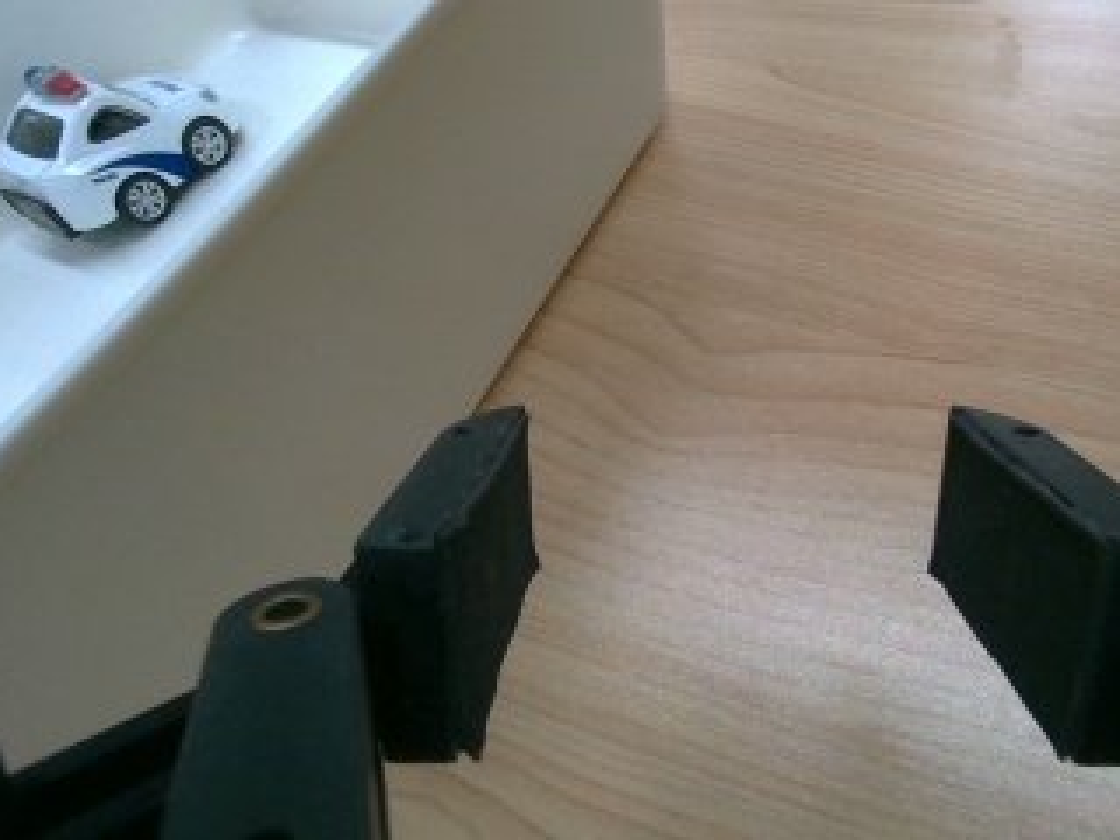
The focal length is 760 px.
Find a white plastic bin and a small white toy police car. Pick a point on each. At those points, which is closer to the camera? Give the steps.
White plastic bin: at (365, 225), depth: about 12.5 cm
Small white toy police car: at (103, 145), depth: about 21.5 cm
Compare the depths: 12.5 < 21.5
Closer: white plastic bin
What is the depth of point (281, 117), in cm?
25.7
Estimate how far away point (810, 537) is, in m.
0.161
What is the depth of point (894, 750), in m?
0.139
